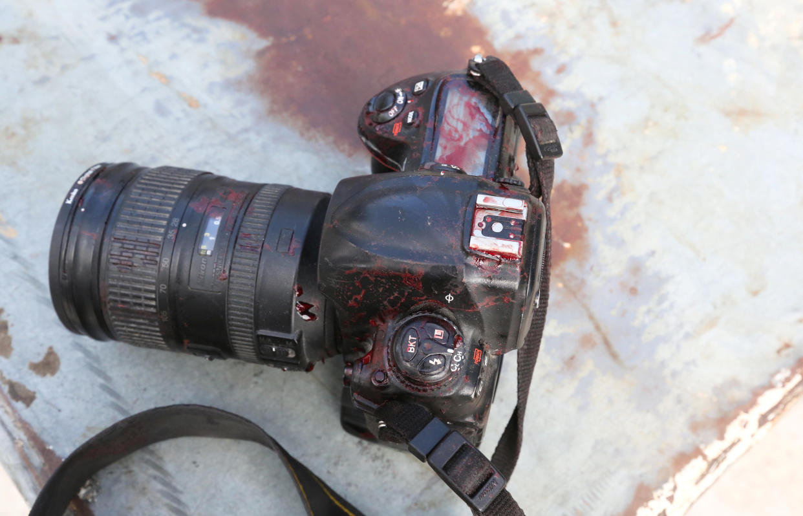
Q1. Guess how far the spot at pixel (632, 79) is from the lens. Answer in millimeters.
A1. 505 mm

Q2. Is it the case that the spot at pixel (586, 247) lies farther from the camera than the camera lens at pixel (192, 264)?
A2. Yes

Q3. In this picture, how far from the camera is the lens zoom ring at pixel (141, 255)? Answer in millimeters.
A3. 372 mm

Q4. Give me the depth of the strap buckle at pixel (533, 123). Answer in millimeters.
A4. 381 mm

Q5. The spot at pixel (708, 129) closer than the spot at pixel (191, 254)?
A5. No

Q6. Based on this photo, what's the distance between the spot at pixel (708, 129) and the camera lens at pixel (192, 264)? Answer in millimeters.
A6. 295 mm

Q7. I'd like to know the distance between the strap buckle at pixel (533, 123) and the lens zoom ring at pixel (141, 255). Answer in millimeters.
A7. 173 mm

